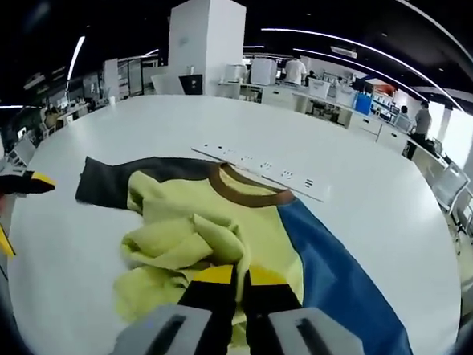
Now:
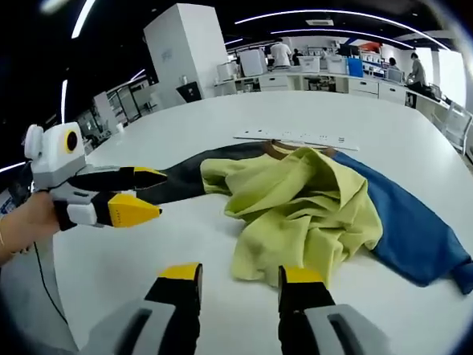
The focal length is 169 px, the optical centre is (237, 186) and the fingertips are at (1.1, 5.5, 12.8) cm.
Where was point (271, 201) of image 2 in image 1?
[156, 262]
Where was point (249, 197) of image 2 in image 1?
[142, 244]
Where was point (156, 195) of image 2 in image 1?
[91, 193]
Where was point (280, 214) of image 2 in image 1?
[166, 274]
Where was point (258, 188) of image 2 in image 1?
[154, 240]
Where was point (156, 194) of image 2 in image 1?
[91, 192]
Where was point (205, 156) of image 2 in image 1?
[147, 163]
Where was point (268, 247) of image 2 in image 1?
[133, 306]
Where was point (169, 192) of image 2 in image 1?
[101, 193]
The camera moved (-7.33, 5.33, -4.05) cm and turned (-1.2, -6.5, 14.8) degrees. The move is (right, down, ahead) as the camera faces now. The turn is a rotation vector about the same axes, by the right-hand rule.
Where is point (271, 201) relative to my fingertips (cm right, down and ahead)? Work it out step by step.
In image 1: (156, 262)
Lens distortion: too large to triangulate
Estimated depth: about 16.8 cm
Right of the camera = (x - centre x) * depth / focal length = (271 - 237) * 16.8 / 169 = 3.4 cm
Down from the camera = (y - centre y) * depth / focal length = (201 - 186) * 16.8 / 169 = 1.5 cm
From the fingertips = (right, down, depth) - fingertips = (3.4, 1.5, 16.8) - (1.1, 5.5, 12.8) = (2.3, -4.0, 4.0) cm
Between the fingers? no
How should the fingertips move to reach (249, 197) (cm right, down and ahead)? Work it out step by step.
In image 1: (142, 244)
Lens distortion: too large to triangulate
Estimated depth: about 18.3 cm
Right of the camera = (x - centre x) * depth / focal length = (249 - 237) * 18.3 / 169 = 1.3 cm
Down from the camera = (y - centre y) * depth / focal length = (197 - 186) * 18.3 / 169 = 1.2 cm
From the fingertips = (right, down, depth) - fingertips = (1.3, 1.2, 18.3) - (1.1, 5.5, 12.8) = (0.2, -4.3, 5.5) cm
Between the fingers? no
